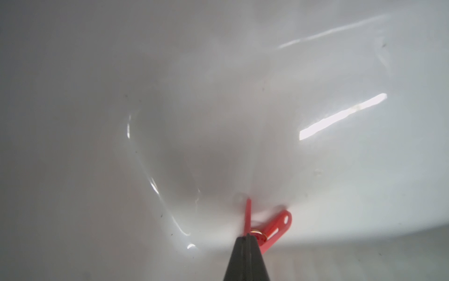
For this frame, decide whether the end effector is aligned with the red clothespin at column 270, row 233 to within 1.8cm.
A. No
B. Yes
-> A.
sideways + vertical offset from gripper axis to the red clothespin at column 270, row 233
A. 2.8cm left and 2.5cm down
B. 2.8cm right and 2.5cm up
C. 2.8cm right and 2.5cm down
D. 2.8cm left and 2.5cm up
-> C.
